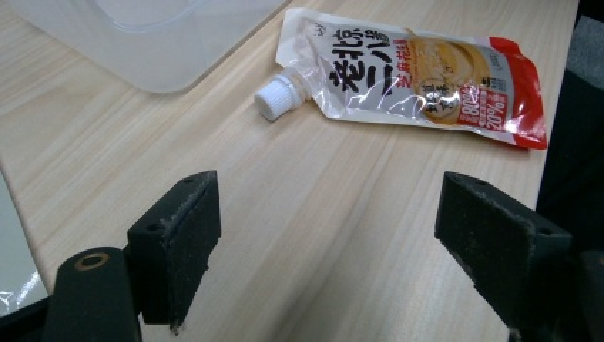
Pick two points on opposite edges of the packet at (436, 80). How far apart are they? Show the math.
Actual size ≈ 15.4 cm
Endpoints: (279, 63), (538, 92)
Apparent size = √((538 - 279)² + (92 - 63)²) = 261 px
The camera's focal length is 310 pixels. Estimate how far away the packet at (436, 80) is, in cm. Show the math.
Distance from the camera = focal length · actual size / apparent size = 310 · 15.4 / 261 = 18.3 cm
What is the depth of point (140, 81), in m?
0.160
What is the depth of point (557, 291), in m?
0.064
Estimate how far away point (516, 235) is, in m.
0.066
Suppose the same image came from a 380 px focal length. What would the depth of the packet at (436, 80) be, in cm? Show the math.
Distance from the camera = focal length · actual size / apparent size = 380 · 15.4 / 261 = 22.4 cm
